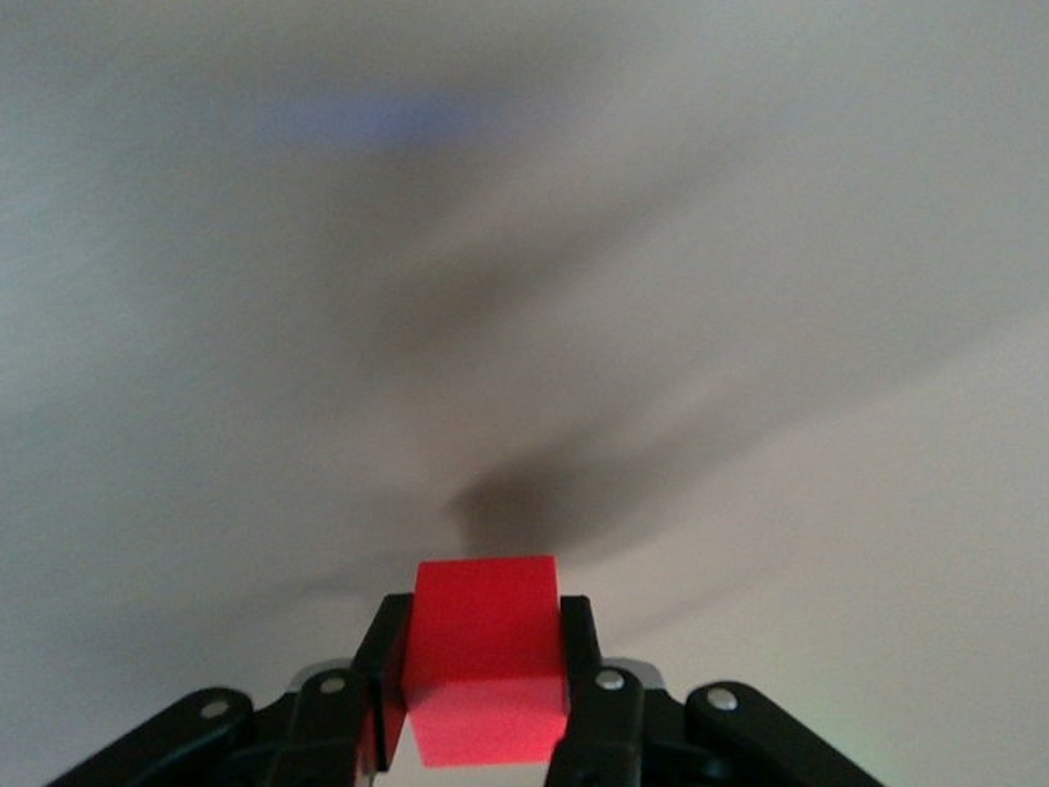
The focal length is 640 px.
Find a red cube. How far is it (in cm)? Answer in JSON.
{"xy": [485, 659], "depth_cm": 13.1}
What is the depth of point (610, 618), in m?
0.217
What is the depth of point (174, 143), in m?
0.110
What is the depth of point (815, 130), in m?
0.124
